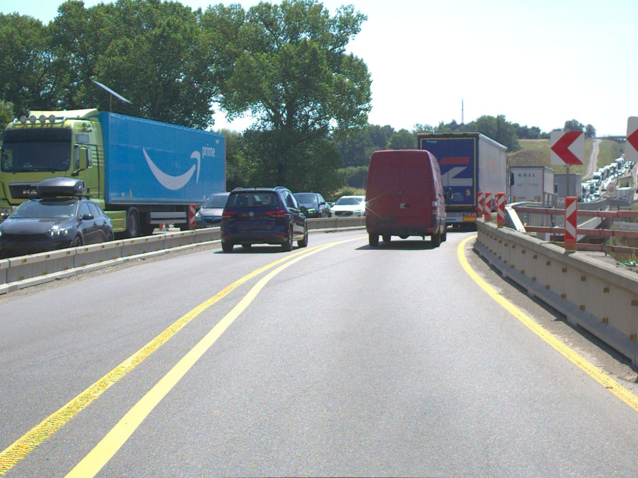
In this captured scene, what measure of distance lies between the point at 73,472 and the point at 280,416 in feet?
8.02

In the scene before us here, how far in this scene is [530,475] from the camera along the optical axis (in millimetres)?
7953

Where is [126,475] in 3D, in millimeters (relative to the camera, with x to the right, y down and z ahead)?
(-1089, 1328, 7727)

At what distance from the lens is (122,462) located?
8.18 meters

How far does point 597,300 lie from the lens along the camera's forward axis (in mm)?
15897

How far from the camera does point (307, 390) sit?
36.5 feet

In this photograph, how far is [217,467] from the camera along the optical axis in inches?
316

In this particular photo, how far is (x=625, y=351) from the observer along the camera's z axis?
44.7 ft

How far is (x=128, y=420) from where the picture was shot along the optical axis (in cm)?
955

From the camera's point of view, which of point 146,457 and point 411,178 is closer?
point 146,457

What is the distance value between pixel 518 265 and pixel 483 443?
16.0 metres

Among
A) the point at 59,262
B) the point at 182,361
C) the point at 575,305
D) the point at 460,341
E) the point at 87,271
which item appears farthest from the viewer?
the point at 87,271

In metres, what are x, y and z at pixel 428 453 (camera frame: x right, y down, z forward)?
(0.68, 1.34, 8.54)

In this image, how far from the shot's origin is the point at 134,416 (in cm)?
976

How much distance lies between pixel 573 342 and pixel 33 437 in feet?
24.8

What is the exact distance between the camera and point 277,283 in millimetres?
23118

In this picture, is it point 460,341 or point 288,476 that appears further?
point 460,341

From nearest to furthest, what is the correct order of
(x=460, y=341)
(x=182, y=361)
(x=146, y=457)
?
(x=146, y=457), (x=182, y=361), (x=460, y=341)

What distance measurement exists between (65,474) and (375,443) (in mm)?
2124

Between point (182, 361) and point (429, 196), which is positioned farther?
point (429, 196)

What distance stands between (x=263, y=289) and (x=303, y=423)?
1227 centimetres

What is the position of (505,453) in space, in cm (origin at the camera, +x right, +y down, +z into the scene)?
(117, 135, 861)

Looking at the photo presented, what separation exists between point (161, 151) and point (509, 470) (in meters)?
39.2
